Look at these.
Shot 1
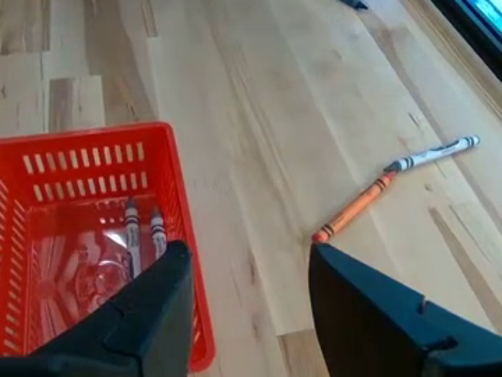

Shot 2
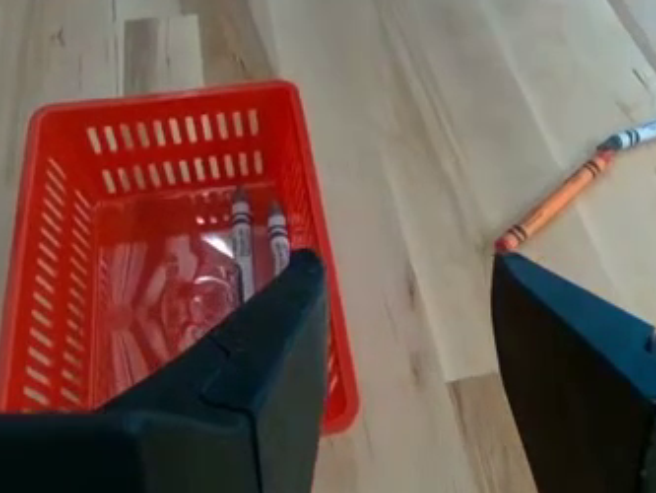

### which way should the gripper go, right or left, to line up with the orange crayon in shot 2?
right

